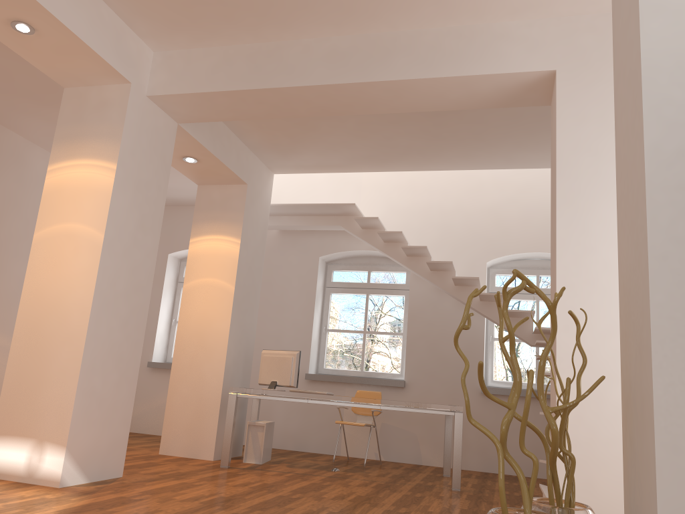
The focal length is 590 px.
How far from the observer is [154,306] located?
8.86 metres

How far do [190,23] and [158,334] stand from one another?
5.44 m

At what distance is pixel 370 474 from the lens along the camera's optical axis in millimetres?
5998

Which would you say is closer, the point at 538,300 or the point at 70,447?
the point at 70,447

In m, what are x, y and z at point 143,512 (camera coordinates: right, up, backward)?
(-1.15, -1.48, -3.44)

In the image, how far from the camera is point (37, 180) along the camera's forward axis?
23.6ft

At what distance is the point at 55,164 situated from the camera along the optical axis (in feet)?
15.2

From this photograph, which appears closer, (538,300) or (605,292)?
(605,292)

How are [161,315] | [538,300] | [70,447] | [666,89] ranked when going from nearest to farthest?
[666,89] → [70,447] → [538,300] → [161,315]

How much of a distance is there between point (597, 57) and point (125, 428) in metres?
4.36

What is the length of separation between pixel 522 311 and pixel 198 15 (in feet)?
14.2

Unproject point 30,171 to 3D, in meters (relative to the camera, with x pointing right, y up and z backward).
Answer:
(-3.72, 1.02, -7.08)

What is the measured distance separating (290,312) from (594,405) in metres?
5.31

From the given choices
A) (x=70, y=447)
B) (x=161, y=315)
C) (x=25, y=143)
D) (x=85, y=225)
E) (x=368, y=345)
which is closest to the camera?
(x=70, y=447)

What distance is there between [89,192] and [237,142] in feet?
7.40

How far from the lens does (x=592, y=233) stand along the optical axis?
3.66 m

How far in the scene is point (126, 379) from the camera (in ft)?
15.3

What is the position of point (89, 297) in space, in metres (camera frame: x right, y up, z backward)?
(-1.82, -0.29, -4.27)

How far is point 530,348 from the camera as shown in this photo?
30.6 ft

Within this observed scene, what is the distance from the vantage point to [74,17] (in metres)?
4.03

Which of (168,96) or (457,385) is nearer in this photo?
(168,96)

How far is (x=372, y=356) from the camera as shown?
9951 mm

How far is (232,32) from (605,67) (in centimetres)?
270
